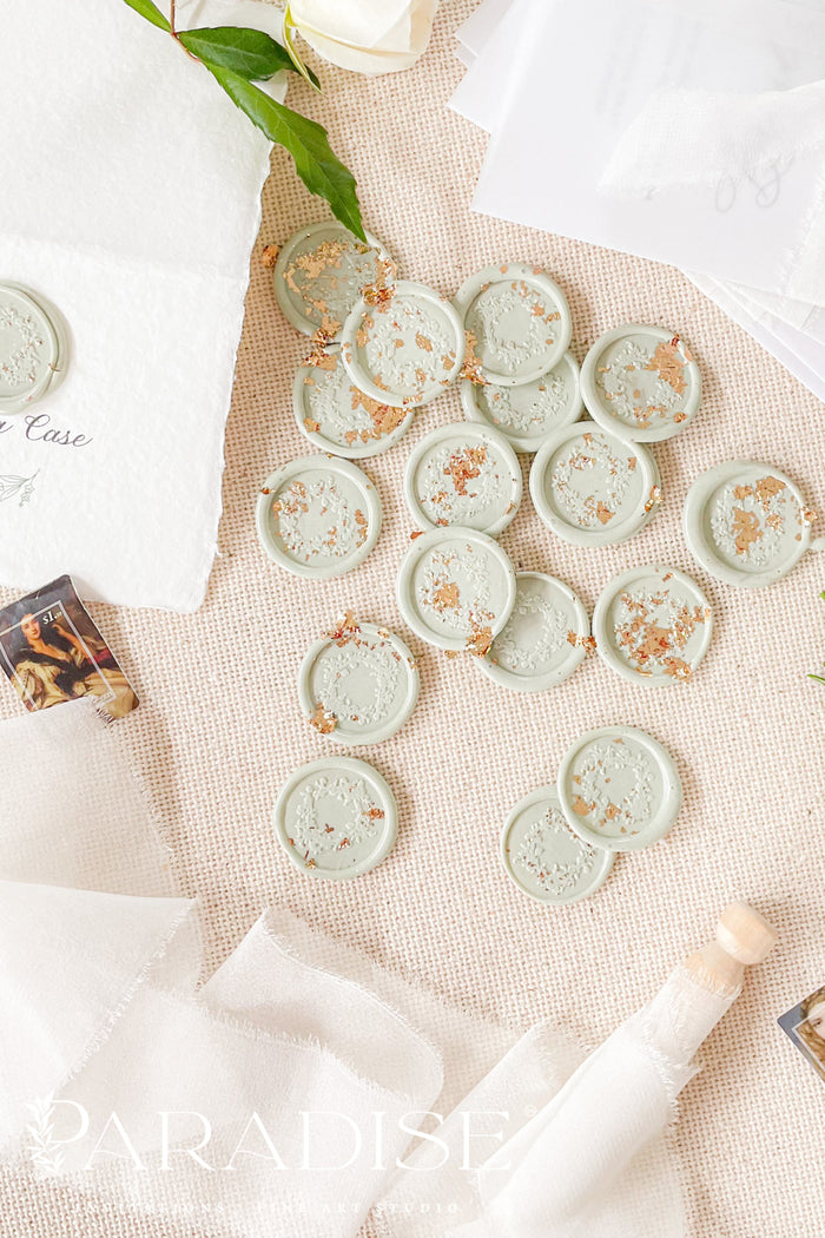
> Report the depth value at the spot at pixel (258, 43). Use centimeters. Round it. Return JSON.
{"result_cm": 30}
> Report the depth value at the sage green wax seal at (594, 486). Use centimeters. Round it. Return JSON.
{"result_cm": 31}
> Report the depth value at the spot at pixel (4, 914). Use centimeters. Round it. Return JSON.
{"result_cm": 32}
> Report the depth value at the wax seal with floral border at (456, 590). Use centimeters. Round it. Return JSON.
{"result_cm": 32}
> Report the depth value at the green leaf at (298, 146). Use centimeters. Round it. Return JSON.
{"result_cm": 30}
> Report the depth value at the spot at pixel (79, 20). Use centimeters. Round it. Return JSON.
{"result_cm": 31}
